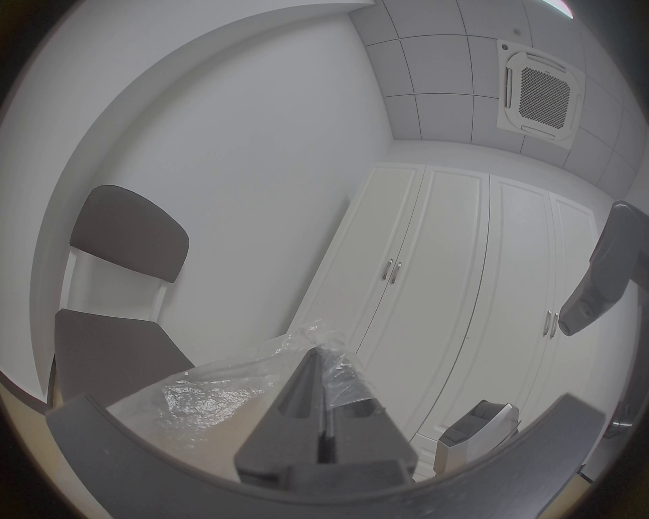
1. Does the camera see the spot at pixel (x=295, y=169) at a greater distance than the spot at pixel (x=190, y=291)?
Yes
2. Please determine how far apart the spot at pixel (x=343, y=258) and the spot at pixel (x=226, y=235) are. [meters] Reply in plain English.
Roughly 0.598 m in a straight line.
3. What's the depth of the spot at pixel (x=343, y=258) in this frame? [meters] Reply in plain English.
0.951 m, roughly.
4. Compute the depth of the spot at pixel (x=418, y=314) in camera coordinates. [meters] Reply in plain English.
Roughly 0.670 m.
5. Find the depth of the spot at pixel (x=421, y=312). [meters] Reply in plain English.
Around 0.668 m.
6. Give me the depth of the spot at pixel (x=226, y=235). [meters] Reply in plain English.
Roughly 0.731 m.
